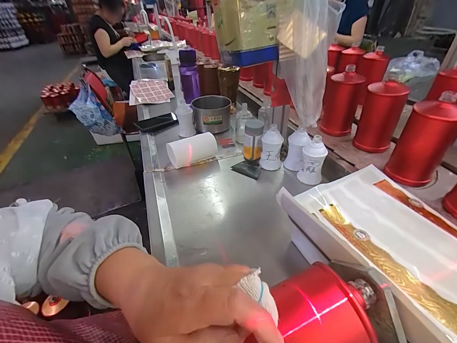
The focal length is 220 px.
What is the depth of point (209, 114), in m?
0.760
